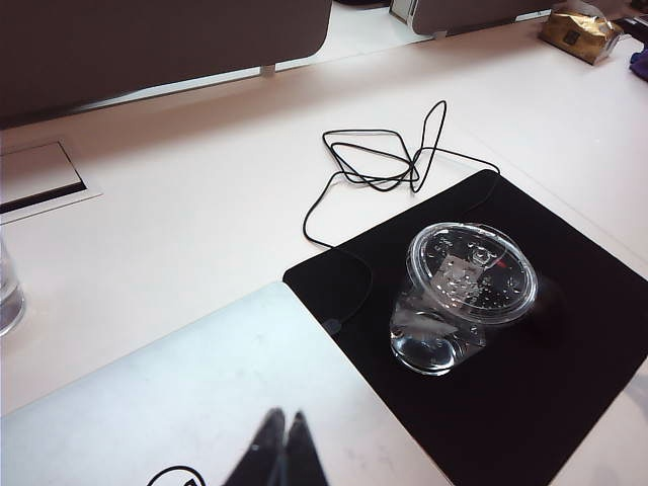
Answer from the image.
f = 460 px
Depth to pixel column 622, row 406, please. I need it in centimeters. Just the number.
Answer:
43.1
i need the depth for pixel column 440, row 409
I need it in centimeters. Just the number.
Answer:
39.5
What's the depth of pixel column 130, row 110 in this frame? I need it in centimeters. Just the number.
Answer:
61.5
